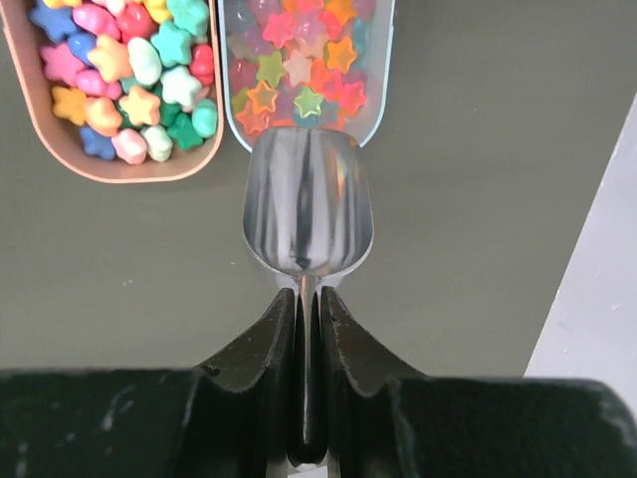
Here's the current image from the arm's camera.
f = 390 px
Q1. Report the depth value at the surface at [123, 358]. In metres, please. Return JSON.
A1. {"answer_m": 0.355}

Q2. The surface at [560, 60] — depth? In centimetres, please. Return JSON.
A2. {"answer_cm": 31.7}

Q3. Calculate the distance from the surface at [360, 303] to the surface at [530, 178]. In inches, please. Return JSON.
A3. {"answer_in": 8.0}

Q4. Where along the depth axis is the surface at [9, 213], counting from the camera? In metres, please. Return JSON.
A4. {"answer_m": 0.269}

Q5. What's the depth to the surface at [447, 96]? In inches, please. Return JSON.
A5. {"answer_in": 12.1}

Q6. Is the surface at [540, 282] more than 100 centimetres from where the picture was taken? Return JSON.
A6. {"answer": false}

